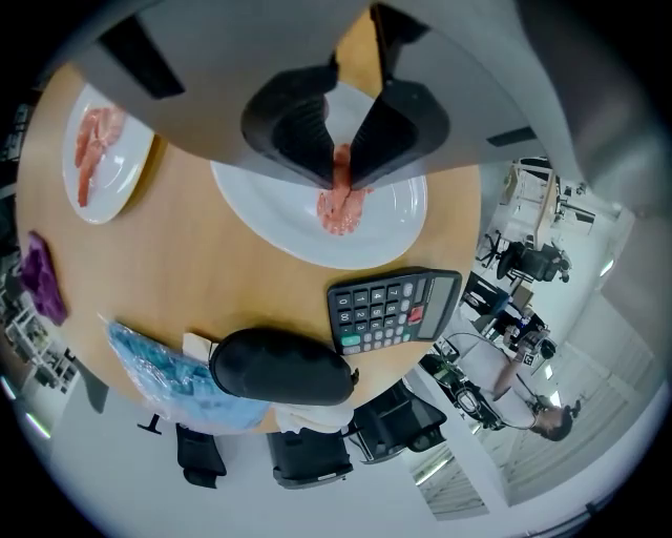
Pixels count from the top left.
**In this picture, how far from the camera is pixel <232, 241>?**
11.0 cm

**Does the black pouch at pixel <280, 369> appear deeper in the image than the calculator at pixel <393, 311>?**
no

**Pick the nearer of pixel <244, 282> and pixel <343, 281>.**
pixel <244, 282>

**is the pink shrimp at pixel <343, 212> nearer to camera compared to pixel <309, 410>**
yes

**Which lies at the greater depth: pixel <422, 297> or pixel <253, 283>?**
pixel <422, 297>

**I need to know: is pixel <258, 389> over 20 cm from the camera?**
no

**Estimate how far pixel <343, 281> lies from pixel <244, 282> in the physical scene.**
9.3 cm

